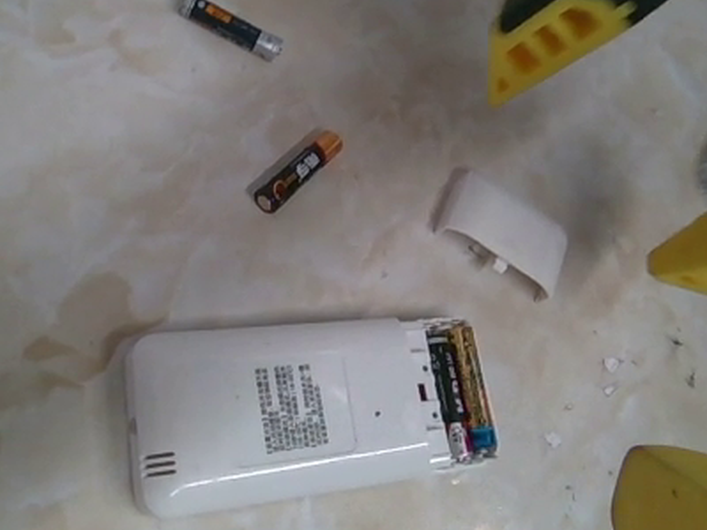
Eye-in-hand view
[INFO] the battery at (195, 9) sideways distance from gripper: left: 3 cm
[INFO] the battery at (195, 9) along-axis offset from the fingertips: 21 cm
